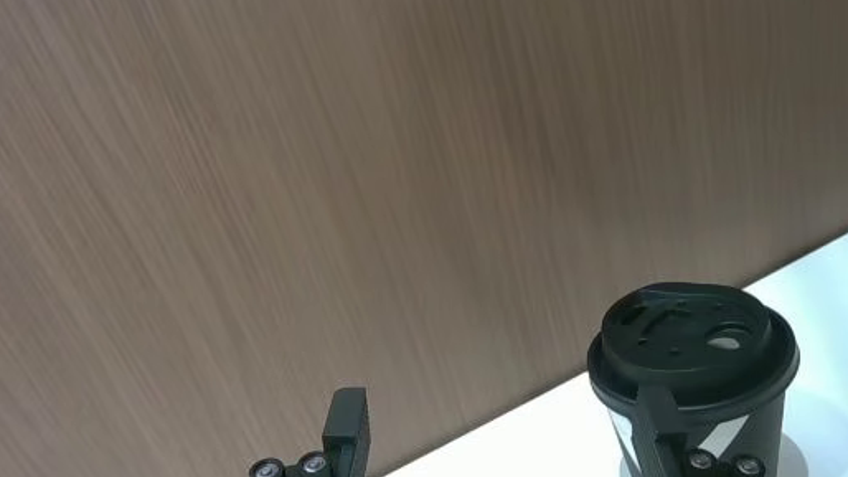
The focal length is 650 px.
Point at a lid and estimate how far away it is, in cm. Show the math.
Position in the image: (705, 342)
Endpoints: (592, 343), (797, 360)
Apparent size = sqrt((797 - 592)^2 + (360 - 343)^2) = 206 px
Actual size ≈ 8.7 cm
Distance = focal length * actual size / apparent size = 650 * 8.7 / 206 = 27.5 cm
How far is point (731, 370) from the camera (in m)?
0.257
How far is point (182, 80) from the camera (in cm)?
30.4
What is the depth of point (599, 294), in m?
0.452
